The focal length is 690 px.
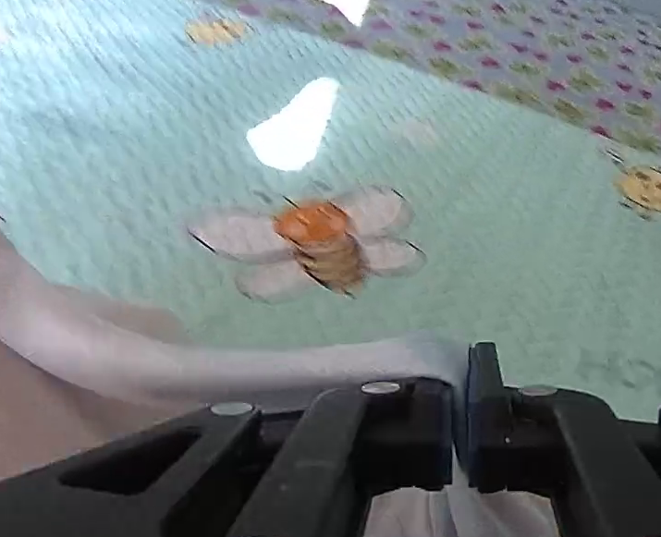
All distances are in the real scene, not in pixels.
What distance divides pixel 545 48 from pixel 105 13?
0.67 metres

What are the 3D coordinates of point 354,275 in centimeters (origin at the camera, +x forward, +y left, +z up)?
(51.9, -1.8, -0.5)

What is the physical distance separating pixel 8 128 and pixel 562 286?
0.54m

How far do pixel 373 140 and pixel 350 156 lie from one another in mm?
44

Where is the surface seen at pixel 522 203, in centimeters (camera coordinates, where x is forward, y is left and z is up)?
(63.0, -18.0, 6.0)

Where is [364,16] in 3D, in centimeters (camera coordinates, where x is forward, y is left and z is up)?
(101.2, -4.5, 38.6)

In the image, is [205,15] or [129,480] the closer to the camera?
[129,480]

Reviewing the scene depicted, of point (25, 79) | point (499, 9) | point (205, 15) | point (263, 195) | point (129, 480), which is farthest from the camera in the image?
point (499, 9)

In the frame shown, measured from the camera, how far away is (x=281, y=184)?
0.60 m

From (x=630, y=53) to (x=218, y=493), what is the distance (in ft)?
3.93

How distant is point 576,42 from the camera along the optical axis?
1.07 metres

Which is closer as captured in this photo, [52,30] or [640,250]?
[640,250]

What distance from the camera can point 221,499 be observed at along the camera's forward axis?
0.258 ft

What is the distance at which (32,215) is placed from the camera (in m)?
0.52

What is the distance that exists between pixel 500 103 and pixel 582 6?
2.102 ft

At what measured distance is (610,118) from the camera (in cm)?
83.9

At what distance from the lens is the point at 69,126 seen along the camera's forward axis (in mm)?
637

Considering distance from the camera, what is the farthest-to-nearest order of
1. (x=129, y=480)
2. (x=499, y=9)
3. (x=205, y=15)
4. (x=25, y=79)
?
(x=499, y=9) → (x=205, y=15) → (x=25, y=79) → (x=129, y=480)

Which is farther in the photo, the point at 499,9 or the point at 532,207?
the point at 499,9

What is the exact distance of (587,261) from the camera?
567mm

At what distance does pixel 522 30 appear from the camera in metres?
1.07

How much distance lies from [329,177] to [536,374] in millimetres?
272

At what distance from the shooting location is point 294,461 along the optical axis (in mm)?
79
